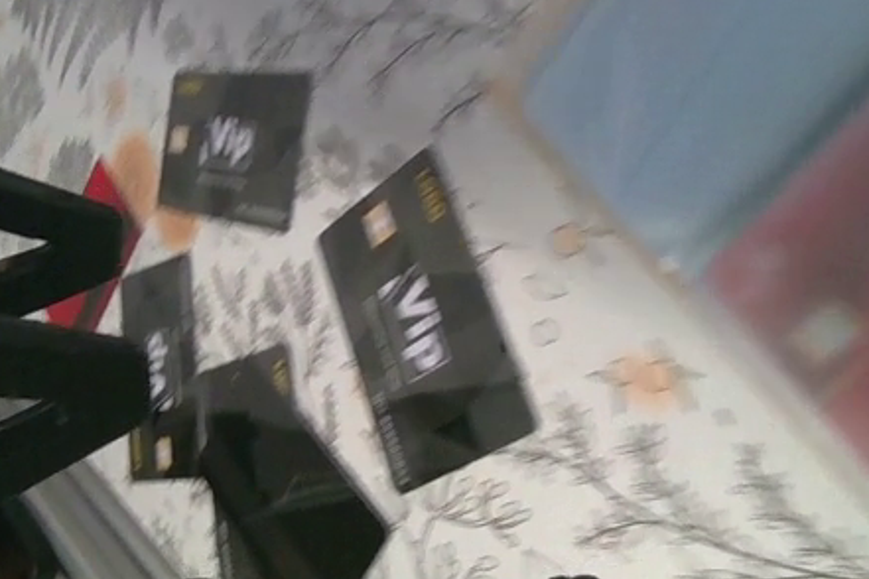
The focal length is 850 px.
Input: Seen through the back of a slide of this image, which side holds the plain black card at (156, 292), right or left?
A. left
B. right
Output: B
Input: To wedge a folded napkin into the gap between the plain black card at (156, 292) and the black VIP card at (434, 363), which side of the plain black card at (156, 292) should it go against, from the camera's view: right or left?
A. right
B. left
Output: A
